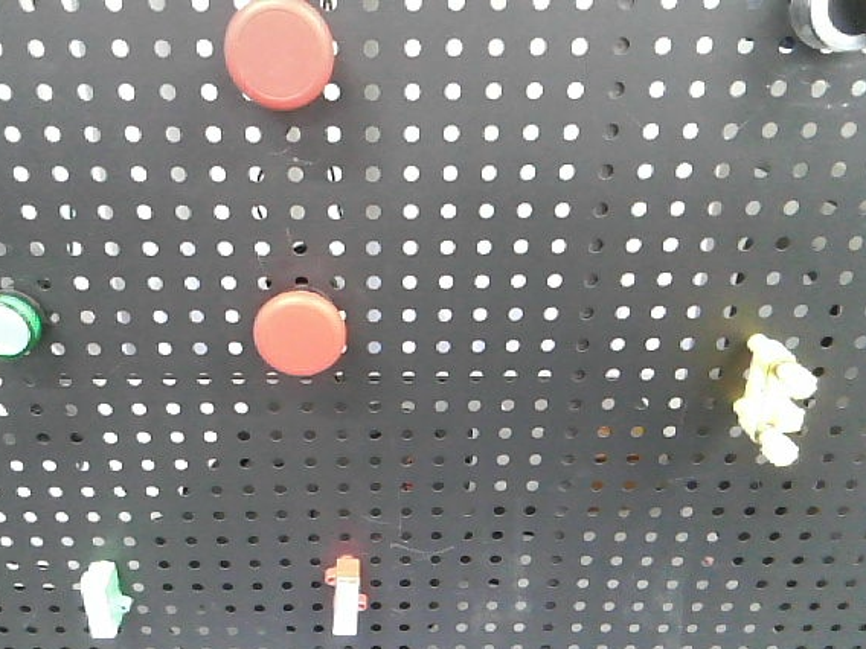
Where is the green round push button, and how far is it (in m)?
(6, 325), 0.321 m
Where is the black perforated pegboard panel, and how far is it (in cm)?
(284, 364), 31.9 cm
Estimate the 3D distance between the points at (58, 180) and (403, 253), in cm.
14.5
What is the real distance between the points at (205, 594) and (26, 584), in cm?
9.6
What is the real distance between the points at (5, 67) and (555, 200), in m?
0.222
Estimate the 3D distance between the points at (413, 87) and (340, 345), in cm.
10.7
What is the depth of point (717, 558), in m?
0.397
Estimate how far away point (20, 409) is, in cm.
35.4
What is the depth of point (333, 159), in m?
0.303
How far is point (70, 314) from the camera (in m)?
0.332
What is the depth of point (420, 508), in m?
0.382
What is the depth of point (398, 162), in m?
0.305
